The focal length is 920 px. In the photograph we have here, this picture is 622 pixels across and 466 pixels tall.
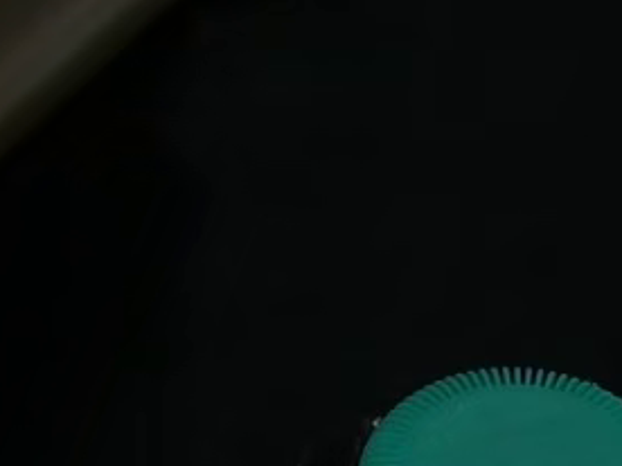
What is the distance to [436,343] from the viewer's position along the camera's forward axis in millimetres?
702

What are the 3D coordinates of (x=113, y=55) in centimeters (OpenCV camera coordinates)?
(-16.0, -14.5, 78.6)

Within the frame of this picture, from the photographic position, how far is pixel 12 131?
733 millimetres

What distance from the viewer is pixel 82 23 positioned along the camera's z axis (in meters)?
0.699

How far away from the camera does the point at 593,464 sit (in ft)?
0.231

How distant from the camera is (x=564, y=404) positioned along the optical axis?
0.251 feet

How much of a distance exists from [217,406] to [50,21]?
0.295 metres

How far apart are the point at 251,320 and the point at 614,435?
25.08 inches

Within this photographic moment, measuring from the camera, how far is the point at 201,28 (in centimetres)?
80.9

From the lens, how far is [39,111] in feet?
2.439

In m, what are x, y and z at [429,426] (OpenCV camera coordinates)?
(0.010, 0.016, 0.076)

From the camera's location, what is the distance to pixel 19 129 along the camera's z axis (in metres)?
0.738

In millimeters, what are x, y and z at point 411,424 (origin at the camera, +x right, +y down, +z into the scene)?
(9, 16, 77)

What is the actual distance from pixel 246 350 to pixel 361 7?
0.328 metres

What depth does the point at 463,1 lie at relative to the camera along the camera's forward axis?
0.825 meters
